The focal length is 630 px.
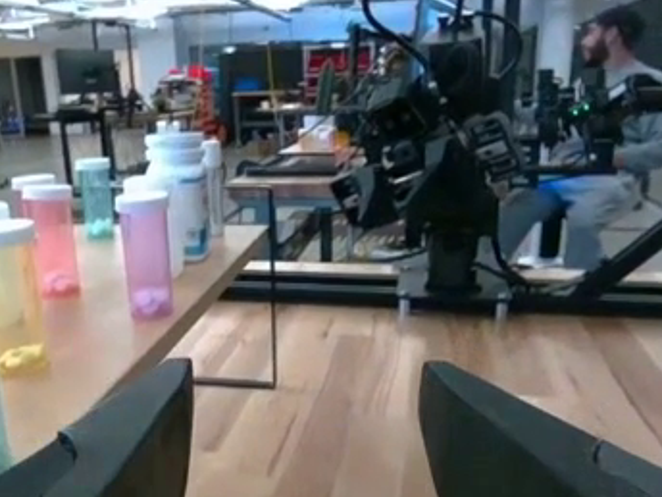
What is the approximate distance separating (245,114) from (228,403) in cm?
377.5

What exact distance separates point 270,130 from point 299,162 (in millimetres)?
2149

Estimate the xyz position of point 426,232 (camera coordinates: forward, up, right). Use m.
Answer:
(0.741, 0.018, 0.108)

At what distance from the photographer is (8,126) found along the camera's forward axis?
4.216 m

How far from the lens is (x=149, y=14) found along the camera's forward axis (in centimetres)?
429.9

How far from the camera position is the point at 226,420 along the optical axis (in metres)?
0.492

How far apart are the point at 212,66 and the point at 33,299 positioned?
14.126 feet

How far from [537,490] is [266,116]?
4.164 metres

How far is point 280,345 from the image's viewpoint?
64.3 centimetres

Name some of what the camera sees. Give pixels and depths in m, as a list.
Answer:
- medicine bottles (10, 297): 0.239 m

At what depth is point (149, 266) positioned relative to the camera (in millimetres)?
303

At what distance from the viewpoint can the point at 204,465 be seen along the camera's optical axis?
0.430 metres

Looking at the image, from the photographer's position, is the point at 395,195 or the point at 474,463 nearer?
the point at 474,463

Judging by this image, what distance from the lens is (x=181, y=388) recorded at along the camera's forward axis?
0.090 m

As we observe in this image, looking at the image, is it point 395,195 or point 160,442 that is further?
point 395,195

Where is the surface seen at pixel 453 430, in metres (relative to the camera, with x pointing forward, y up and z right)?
(0.093, -0.027, 0.018)

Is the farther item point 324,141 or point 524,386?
point 324,141

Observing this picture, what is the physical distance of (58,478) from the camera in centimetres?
6.0
